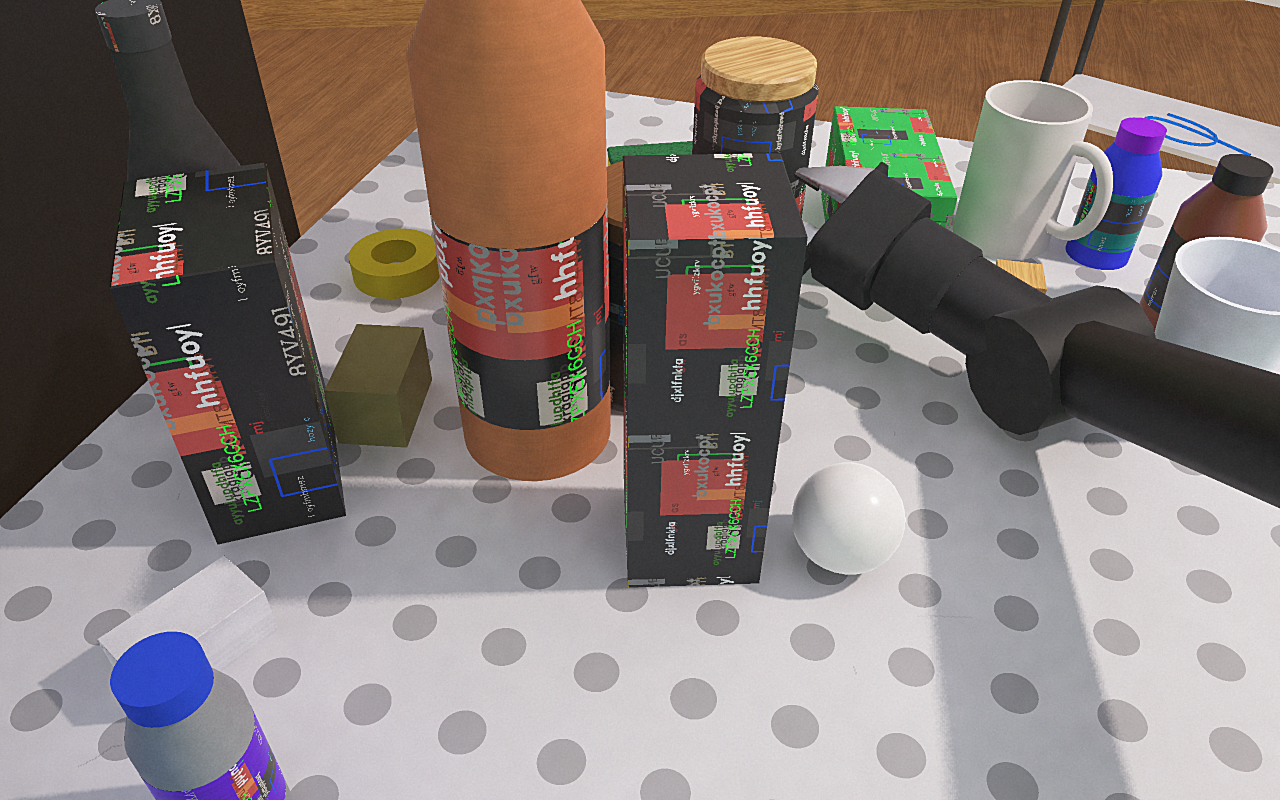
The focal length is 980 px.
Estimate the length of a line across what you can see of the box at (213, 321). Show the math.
Physical size ~ 18.8 cm
Endpoints: (174, 175), (269, 532)
Apparent size = sqrt((269 - 174)**2 + (532 - 175)**2) = 369 px
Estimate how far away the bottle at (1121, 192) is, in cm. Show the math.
Physical size ~ 10.8 cm
Endpoints: (1091, 267), (1151, 120)
Apparent size = sqrt((1151 - 1091)**2 + (267 - 120)**2) = 159 px
Depth = focal length * physical size / apparent size = 980 * 10.8 / 159 = 66.6 cm
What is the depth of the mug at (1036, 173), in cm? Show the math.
Physical size ~ 9.9 cm
Endpoints: (970, 157), (1111, 192)
Apparent size = sqrt((1111 - 970)**2 + (192 - 157)**2) = 145 px
Depth = focal length * physical size / apparent size = 980 * 9.9 / 145 = 66.9 cm
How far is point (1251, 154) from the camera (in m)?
1.975
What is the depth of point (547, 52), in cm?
40.7
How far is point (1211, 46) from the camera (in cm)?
324.5
